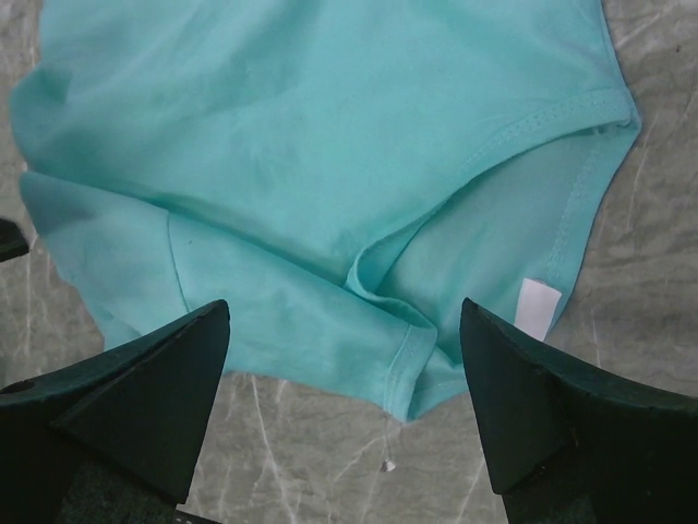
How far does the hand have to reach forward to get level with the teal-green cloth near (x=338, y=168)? 112 millimeters more.
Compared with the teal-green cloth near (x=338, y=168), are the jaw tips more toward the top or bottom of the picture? The jaw tips are nearer the bottom of the picture than the teal-green cloth near (x=338, y=168).
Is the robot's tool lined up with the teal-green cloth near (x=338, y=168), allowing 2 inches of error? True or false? True
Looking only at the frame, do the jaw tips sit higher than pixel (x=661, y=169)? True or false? False.
